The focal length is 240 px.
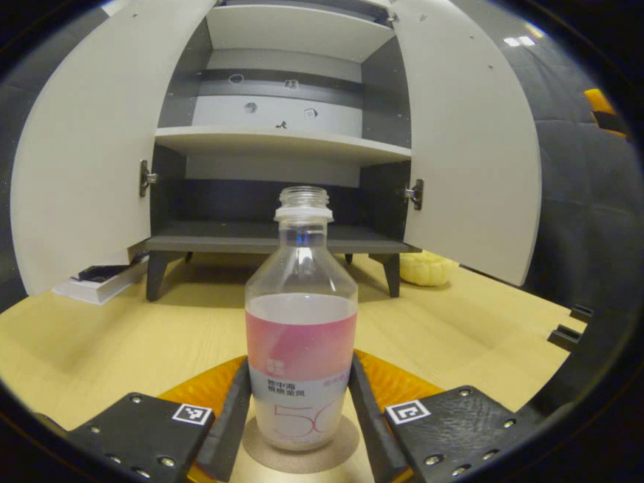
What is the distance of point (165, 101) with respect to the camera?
0.298m

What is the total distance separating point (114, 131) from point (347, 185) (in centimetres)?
54.5

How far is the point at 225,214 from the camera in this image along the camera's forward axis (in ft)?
1.785

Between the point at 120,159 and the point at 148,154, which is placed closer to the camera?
the point at 120,159

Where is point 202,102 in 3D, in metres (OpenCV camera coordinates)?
(-0.323, -0.448, 0.492)

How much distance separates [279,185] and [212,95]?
37.5 centimetres

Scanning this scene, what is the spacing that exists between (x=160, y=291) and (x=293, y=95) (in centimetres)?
67.5

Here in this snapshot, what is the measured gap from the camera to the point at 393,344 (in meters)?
0.316

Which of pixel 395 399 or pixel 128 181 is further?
pixel 128 181

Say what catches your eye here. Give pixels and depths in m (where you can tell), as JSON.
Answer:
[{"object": "round brown coaster", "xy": [299, 450]}, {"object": "clear capless bottle", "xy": [300, 322]}, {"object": "flat white box", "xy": [108, 287], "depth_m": 0.307}]

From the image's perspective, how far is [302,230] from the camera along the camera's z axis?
0.117 m

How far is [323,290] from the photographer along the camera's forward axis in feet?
0.349

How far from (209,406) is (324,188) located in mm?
575

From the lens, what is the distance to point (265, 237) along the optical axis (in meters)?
0.391

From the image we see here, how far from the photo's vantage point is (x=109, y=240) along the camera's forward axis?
19.6 cm

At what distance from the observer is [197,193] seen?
508 millimetres

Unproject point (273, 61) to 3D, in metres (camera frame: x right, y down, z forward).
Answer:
(-0.123, -0.625, 0.511)

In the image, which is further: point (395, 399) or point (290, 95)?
point (290, 95)
